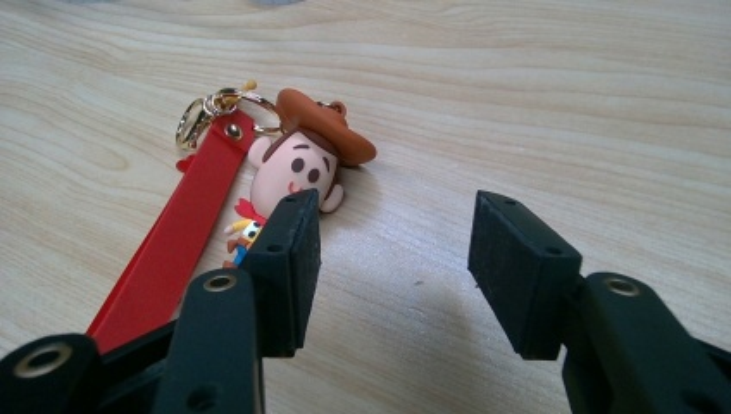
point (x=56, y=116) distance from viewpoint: 18.4 cm.
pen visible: No.
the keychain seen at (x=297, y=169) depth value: 12.4 cm.
